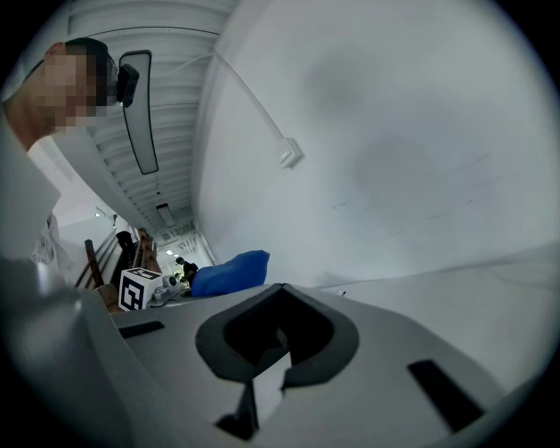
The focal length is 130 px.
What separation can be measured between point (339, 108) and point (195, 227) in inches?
165.91

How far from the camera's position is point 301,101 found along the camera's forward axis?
0.358 m

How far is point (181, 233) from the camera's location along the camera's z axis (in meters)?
3.760

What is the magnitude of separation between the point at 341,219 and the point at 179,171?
7.630 ft

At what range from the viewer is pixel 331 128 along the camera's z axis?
13.36 inches

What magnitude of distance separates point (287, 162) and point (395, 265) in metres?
0.508

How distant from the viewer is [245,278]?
0.200 m

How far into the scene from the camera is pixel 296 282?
783 millimetres

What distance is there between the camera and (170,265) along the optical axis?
14.055ft

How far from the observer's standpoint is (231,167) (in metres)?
0.839

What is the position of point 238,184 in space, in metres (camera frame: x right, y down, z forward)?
(-0.279, -0.261, 0.854)

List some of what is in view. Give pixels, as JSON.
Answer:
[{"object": "blue cloth", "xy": [229, 270]}]

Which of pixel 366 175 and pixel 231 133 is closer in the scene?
pixel 366 175

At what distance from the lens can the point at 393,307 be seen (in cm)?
26.8

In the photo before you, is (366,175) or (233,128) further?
(233,128)

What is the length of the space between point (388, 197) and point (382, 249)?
16.8 cm

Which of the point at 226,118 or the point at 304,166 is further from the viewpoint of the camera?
the point at 226,118

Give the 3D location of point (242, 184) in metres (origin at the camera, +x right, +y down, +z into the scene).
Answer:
(-0.237, -0.248, 0.816)
